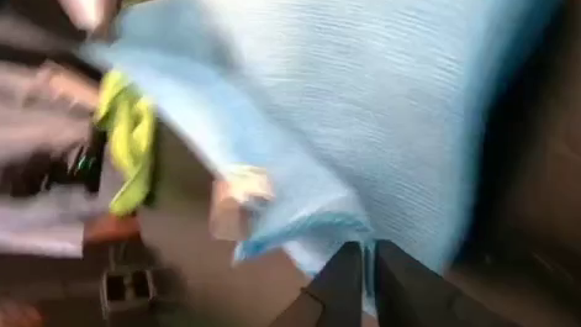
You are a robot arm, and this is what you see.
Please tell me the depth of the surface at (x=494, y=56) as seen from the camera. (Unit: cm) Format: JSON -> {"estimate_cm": 12.7}
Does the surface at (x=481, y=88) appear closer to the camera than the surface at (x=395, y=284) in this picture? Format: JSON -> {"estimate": false}
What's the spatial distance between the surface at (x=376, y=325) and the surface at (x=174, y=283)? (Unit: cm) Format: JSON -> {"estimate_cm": 29.2}
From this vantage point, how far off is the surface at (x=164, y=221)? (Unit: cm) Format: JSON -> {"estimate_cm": 44.5}
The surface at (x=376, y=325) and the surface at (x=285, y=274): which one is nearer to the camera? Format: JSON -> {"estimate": "surface at (x=376, y=325)"}
